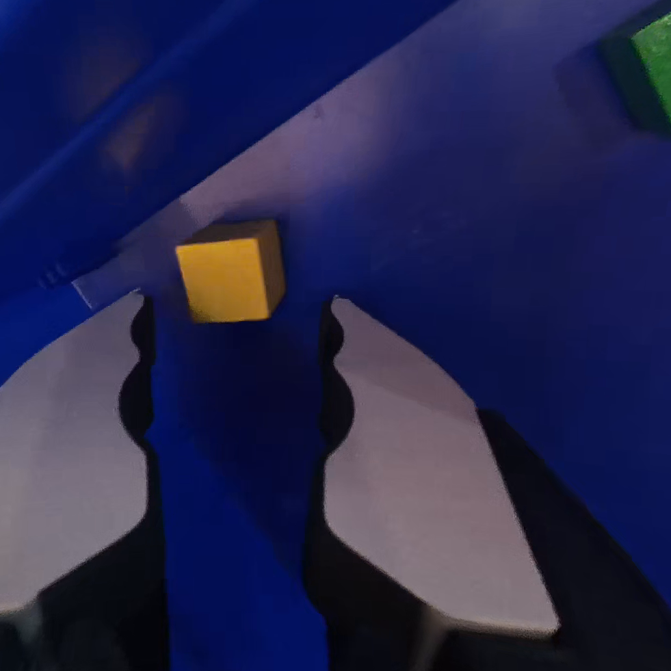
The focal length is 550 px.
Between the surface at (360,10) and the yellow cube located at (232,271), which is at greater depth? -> yellow cube located at (232,271)
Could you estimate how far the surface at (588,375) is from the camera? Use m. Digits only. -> 0.149
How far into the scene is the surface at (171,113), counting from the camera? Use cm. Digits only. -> 7.4
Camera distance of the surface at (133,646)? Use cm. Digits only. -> 12.2
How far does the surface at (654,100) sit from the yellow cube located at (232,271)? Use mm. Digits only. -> 84
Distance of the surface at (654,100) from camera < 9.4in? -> yes
